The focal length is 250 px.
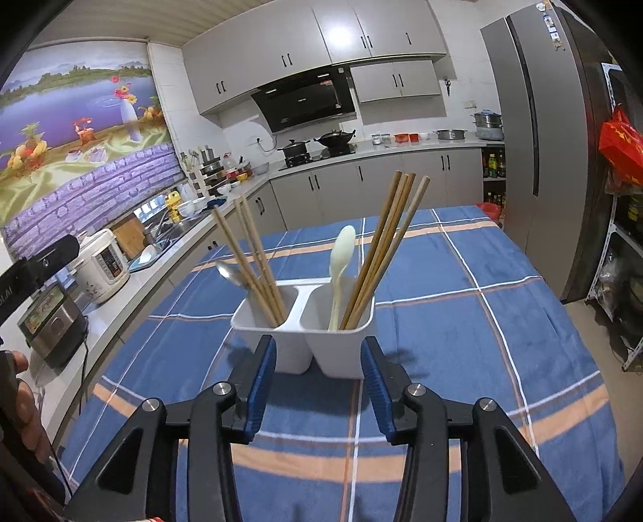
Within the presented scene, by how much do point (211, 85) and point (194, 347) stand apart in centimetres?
251.2

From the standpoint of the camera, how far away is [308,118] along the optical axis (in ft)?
6.745

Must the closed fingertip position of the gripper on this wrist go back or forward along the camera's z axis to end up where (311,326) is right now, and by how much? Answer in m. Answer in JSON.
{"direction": "forward", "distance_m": 0.128}

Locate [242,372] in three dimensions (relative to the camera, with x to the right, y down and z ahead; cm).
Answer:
(-2.9, 3.7, 8.7)

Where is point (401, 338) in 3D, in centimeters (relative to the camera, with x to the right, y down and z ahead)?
(10.6, 7.7, 29.4)

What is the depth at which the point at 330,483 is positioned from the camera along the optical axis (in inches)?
6.69

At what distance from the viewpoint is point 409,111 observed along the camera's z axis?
1.932 metres

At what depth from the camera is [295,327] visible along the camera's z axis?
23.1cm

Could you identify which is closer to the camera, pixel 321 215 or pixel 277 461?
pixel 277 461

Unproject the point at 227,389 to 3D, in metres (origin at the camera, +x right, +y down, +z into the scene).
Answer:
(-0.031, 0.038, 0.075)

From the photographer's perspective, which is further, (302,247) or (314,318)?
(302,247)

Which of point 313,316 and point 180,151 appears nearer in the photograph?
point 313,316

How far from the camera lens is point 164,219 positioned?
1467mm

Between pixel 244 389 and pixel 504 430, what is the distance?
0.296 feet

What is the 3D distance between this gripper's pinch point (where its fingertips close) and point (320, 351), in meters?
0.118

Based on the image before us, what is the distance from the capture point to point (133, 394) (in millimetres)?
301

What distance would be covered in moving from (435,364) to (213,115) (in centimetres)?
292.4

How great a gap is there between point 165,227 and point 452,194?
7.674 feet

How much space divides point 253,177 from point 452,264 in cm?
225.1

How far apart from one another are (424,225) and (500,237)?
0.577 ft

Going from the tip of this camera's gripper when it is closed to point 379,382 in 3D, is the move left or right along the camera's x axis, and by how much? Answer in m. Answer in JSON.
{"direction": "right", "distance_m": 0.022}

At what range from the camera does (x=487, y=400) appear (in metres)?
0.064

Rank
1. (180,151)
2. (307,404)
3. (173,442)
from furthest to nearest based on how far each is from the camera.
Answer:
1. (180,151)
2. (307,404)
3. (173,442)

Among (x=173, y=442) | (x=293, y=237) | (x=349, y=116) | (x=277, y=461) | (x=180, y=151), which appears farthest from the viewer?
(x=349, y=116)

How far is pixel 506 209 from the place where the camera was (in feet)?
4.840

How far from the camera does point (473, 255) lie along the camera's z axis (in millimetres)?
383

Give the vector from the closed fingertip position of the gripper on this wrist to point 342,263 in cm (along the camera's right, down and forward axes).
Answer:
(2.4, -5.1, 12.5)
